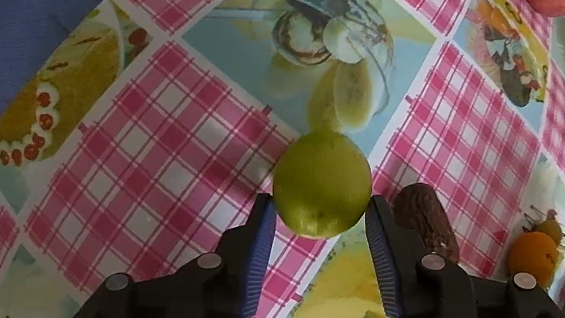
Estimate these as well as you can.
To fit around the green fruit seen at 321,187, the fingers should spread 3.8 centimeters.
